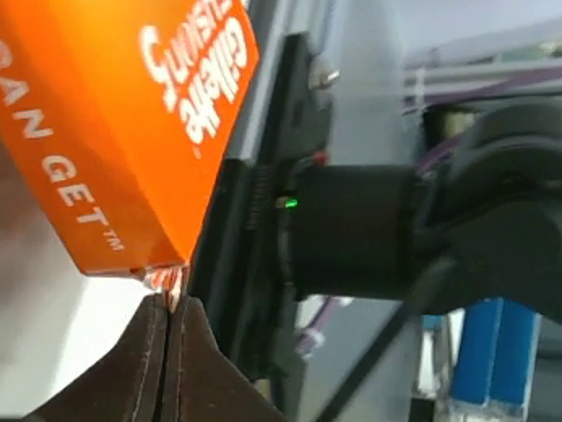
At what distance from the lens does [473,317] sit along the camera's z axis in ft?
2.24

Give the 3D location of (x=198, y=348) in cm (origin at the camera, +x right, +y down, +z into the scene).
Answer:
(-1.4, 2.3, 10.7)

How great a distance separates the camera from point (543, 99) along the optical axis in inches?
24.40

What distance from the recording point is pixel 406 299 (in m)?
0.27

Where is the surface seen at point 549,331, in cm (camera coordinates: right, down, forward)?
(83.7, 38.2, 209.5)

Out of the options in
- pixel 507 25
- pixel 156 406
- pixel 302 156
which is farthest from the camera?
pixel 507 25

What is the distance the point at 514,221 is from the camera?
23.5 cm

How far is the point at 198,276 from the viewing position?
25.8cm

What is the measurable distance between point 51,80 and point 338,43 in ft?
1.11

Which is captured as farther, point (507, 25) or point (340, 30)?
point (507, 25)

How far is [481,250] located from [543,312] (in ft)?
0.13

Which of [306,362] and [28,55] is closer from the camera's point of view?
[28,55]

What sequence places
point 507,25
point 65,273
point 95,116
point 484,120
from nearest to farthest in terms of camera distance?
1. point 95,116
2. point 65,273
3. point 484,120
4. point 507,25

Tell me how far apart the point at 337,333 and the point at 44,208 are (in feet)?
1.09

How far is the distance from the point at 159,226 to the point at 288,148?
0.20 m

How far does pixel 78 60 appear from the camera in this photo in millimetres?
102

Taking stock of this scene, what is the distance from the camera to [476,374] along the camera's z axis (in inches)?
25.85

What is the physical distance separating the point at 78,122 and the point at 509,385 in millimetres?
631

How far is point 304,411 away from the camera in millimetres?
365

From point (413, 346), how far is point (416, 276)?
48.3 cm

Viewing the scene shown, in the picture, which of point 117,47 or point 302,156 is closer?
point 117,47

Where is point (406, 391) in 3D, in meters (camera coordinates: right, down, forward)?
(0.133, 0.194, 0.697)

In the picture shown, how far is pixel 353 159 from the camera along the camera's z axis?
46.0 centimetres
